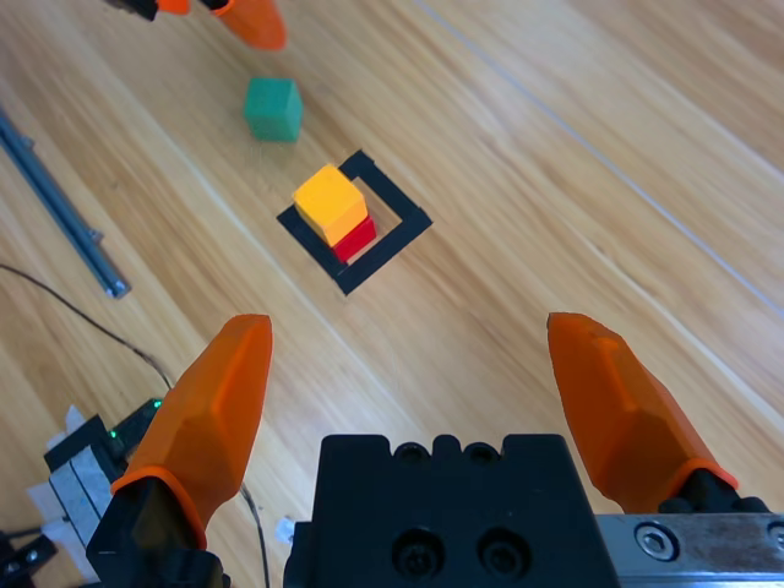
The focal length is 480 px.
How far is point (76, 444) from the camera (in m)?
0.40
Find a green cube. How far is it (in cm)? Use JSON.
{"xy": [273, 103], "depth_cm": 42.5}
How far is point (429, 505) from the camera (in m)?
0.07
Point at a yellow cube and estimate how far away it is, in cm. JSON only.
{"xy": [327, 201], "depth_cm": 35.6}
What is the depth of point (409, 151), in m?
0.45
